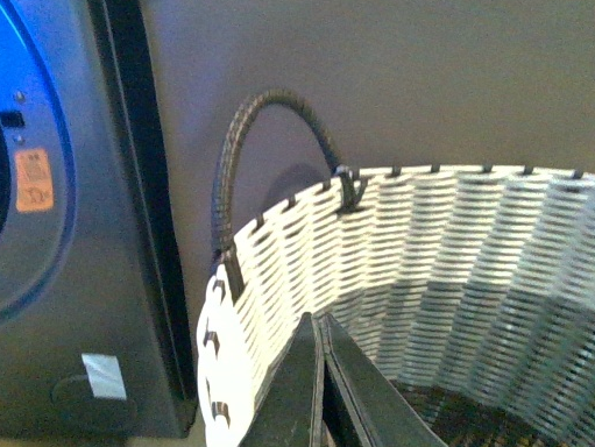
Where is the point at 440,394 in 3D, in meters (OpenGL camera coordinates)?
(0.141, -0.168, -0.466)

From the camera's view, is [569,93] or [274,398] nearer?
[274,398]

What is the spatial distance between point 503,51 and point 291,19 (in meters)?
0.150

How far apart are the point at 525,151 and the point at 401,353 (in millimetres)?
207

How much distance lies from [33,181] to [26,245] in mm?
74

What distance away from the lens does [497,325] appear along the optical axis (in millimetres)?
413

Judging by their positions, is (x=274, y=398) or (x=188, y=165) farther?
(x=188, y=165)

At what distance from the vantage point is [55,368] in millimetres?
511

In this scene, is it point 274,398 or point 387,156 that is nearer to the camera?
point 274,398

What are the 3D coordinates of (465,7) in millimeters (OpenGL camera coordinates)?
(113, 146, -317)

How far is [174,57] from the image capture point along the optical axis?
34.7 cm

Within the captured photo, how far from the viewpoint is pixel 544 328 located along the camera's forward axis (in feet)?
1.322

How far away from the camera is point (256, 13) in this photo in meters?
0.322

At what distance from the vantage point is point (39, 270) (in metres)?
0.441

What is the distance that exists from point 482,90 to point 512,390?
28.0cm

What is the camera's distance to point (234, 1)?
319 millimetres

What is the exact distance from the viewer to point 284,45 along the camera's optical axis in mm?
333
